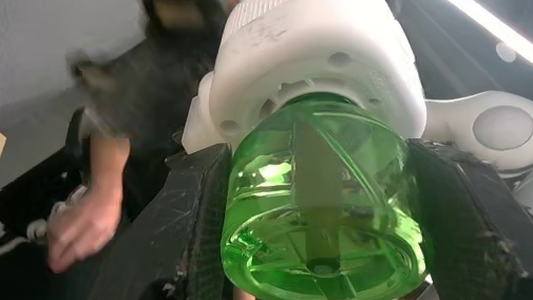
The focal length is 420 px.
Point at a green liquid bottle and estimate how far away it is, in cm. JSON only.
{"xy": [321, 235], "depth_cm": 8.5}
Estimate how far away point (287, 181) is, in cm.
8.5
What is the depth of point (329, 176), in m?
0.083
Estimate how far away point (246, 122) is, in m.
0.113
